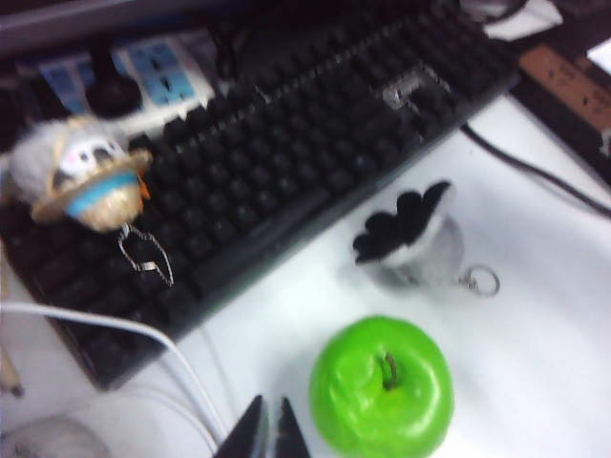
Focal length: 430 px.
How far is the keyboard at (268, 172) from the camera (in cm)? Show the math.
Real size ≈ 13.0 cm
Endpoints: (226, 95), (306, 239)
Size in pixels = √((306 − 226)² + (239 − 95)²) = 165 px
Distance from the camera = focal length × real size / size in pixels = 430 × 13.0 / 165 = 33.9 cm
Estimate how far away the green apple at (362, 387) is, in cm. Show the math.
Real size ≈ 7.4 cm
Endpoints: (309, 387), (451, 387)
Size in pixels = 451 − 309 = 142 px
Distance from the camera = focal length × real size / size in pixels = 430 × 7.4 / 142 = 22.4 cm
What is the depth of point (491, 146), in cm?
40.3
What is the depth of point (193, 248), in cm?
28.3
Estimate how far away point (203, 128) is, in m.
0.33
